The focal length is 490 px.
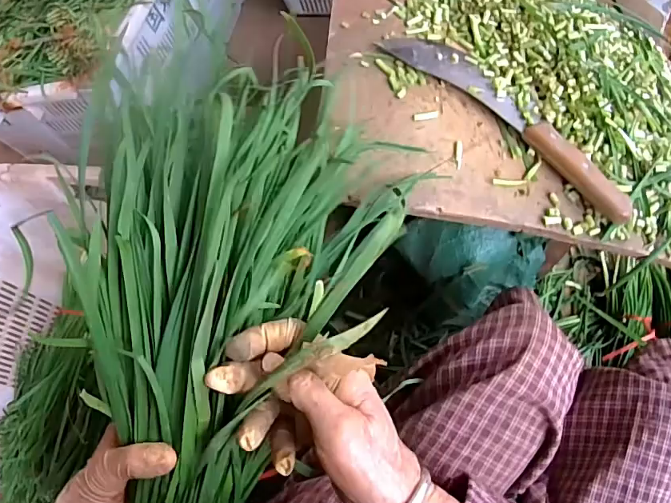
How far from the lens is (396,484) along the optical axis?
23.5 centimetres

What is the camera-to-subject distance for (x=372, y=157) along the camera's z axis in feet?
1.494

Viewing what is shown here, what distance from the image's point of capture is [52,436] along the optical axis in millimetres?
584

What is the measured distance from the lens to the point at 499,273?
600 millimetres

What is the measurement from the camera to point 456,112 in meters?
0.470

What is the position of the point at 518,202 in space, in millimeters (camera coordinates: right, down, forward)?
(169, -49, 428)

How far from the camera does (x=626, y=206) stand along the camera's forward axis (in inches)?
15.41

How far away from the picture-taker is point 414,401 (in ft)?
1.369

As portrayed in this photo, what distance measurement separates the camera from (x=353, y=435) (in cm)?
23.6

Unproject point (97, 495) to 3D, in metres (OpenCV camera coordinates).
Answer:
(-0.153, 0.162, 0.269)

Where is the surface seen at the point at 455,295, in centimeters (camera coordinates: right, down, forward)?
(14.5, 4.7, 57.6)

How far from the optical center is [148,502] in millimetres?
273
